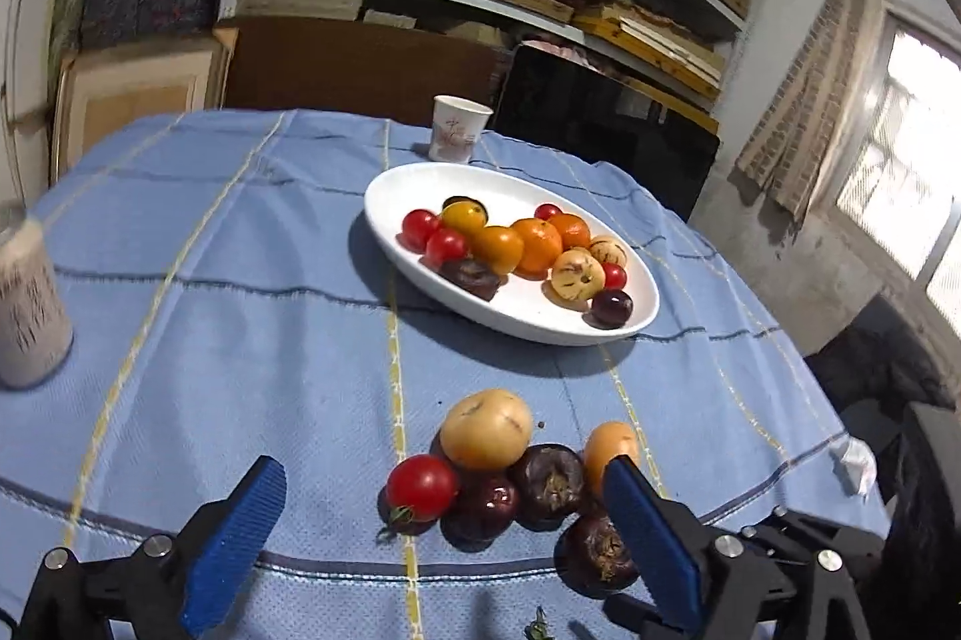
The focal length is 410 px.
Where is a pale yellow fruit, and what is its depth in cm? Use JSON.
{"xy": [485, 429], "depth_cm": 17.3}
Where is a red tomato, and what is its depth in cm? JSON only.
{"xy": [423, 486], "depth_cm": 15.7}
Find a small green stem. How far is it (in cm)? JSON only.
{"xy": [542, 637], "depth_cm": 14.0}
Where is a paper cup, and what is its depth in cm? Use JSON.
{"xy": [457, 129], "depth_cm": 44.6}
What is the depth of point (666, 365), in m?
0.302
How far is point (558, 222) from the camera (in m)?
0.338
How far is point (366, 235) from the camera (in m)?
0.319
